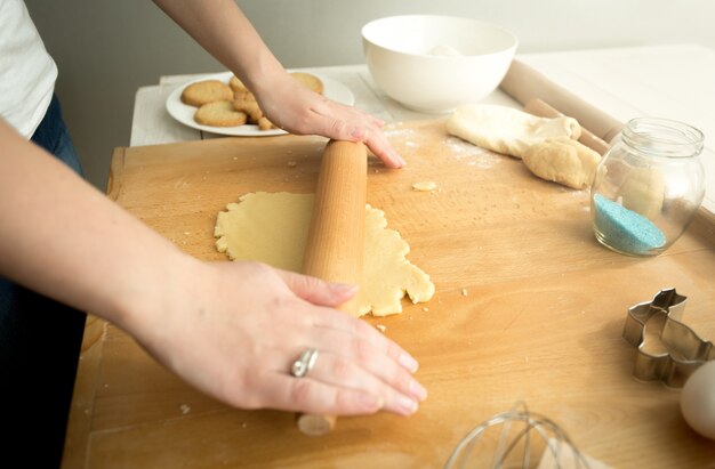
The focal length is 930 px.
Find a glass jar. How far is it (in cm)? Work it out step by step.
Location: (648, 186)
Edges: (619, 251), (676, 121)
Size in pixels = √((676 − 619)² + (251 − 121)²) = 142 px
True size ≈ 12.6 cm
Depth = focal length × true size / size in pixels = 930 × 12.6 / 142 = 82.5 cm
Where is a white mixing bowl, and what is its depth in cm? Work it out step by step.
Location: (436, 59)
Edges: (364, 55), (511, 62)
Size in pixels = √((511 − 364)² + (62 − 55)²) = 147 px
True size ≈ 16.9 cm
Depth = focal length × true size / size in pixels = 930 × 16.9 / 147 = 106.9 cm
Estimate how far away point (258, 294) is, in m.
0.66
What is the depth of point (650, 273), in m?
0.82
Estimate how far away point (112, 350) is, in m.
0.73
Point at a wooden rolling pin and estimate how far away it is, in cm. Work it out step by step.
Location: (336, 234)
Edges: (318, 433), (345, 143)
Size in pixels = √((345 − 318)² + (433 − 143)²) = 291 px
True size ≈ 25.4 cm
Depth = focal length × true size / size in pixels = 930 × 25.4 / 291 = 81.2 cm
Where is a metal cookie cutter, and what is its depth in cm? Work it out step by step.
Location: (665, 340)
Edges: (647, 301), (683, 383)
Size in pixels = √((683 − 647)² + (383 − 301)²) = 90 px
True size ≈ 7.0 cm
Depth = focal length × true size / size in pixels = 930 × 7.0 / 90 = 72.3 cm
